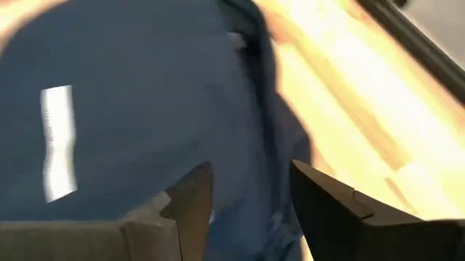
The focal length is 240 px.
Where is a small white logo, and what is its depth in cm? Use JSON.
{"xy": [60, 185], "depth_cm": 21.2}
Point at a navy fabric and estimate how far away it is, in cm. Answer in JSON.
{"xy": [179, 107], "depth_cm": 22.9}
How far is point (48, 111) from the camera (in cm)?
23.7
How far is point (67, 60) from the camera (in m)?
0.25
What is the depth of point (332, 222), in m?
0.07
